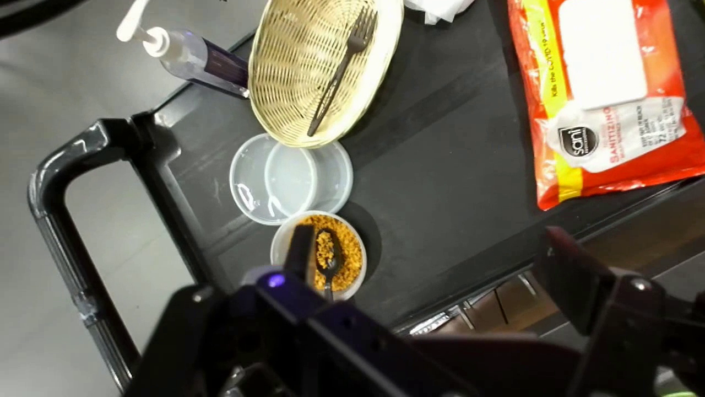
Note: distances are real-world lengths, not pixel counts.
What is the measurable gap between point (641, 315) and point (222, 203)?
53.2 cm

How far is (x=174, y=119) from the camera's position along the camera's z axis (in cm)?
57.2

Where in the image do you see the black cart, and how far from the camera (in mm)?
(440, 160), 489 mm

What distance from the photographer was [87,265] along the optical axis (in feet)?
1.708

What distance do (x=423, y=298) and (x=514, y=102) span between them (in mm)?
257

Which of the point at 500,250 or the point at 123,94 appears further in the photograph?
the point at 123,94

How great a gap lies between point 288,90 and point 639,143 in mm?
394

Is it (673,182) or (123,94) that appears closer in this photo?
(673,182)

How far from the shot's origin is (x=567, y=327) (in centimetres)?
43.4

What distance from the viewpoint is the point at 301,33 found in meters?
0.505

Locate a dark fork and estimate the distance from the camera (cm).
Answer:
(341,72), 48.4 cm

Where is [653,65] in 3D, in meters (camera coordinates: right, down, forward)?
(0.289, -0.128, 0.390)

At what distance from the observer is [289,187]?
53.1 cm

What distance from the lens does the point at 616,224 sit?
0.435m

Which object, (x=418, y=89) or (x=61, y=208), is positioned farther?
(x=61, y=208)

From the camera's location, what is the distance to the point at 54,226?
51.7 cm

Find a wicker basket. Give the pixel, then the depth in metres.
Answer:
(286, 66), 0.511 metres

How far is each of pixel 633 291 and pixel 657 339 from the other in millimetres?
28

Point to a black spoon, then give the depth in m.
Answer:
[337,257], 0.498 m

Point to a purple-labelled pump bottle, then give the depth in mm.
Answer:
[204,61], 407 mm

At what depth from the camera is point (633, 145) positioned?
40.2 cm

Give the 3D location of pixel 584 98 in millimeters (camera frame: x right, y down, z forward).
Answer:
(231, -99, 403)

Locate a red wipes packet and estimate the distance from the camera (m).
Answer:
[606,138], 0.405 m
